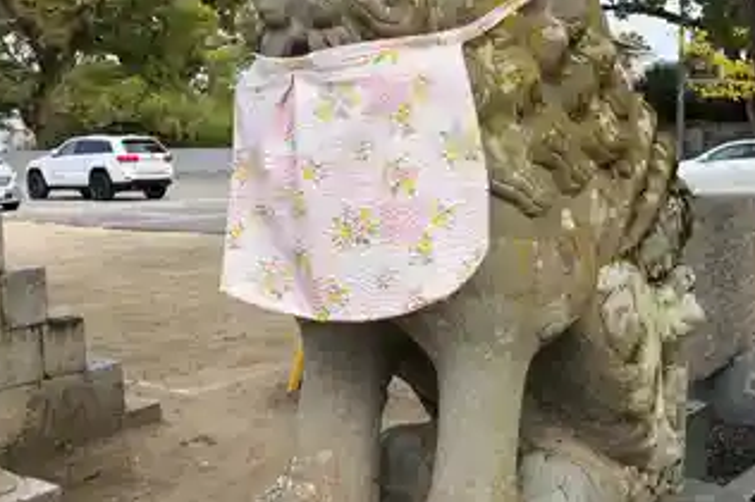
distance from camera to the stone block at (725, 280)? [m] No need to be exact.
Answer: 3.98 m.
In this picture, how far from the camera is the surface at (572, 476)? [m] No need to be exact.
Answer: 2.05 m.
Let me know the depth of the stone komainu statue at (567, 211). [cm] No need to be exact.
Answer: 201 cm.
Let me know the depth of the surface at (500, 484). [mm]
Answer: 1955 mm.
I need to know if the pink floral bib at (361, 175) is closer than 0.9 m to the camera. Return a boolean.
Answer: False
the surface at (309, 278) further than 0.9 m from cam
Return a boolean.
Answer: True
